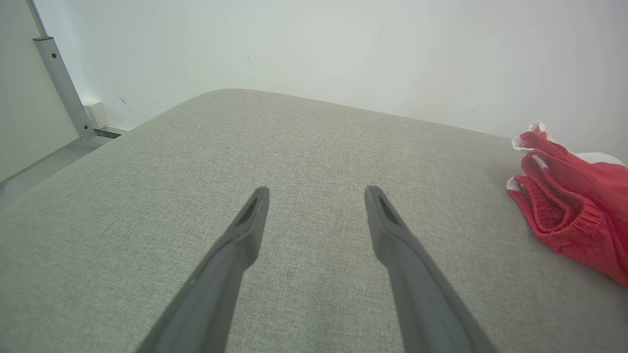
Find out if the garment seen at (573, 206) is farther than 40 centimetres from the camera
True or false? False.
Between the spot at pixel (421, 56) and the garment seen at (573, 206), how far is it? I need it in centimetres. 48.1 centimetres.
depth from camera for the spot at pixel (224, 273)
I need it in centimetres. 6.8 centimetres.
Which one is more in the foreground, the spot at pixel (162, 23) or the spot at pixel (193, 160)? The spot at pixel (193, 160).
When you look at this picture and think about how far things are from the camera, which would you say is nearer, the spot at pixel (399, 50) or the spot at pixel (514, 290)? The spot at pixel (514, 290).
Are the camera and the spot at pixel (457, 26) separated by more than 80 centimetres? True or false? False.
